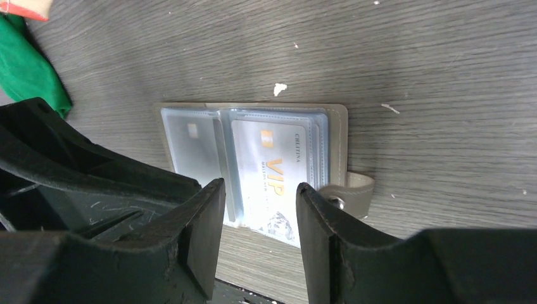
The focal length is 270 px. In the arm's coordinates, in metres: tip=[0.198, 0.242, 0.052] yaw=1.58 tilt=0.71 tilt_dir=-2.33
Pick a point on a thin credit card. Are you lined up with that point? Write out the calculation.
Thin credit card: at (271, 144)
Spot straight below the gripper: (285, 168)
Gap right in the image ≈ -0.010 m
Gap up in the image ≈ 0.014 m
Image right, in the arm's axes = (cos(yaw), sin(yaw)) = (cos(1.58), sin(1.58)) = (-0.009, 1.000)
Image up, in the arm's axes = (-sin(yaw), cos(yaw)) = (-1.000, -0.009)
Move = gap right · image right + gap up · image up = -0.010 · (-0.009, 1.000) + 0.014 · (-1.000, -0.009) = (-0.014, -0.010) m
New position = tip + move = (0.198, 0.242) + (-0.014, -0.010) = (0.184, 0.232) m
Length of the move = √((-0.014)² + (-0.010)²) = 0.017 m
Lined up (within 0.02 m)? 0.017 < 0.02, so yes
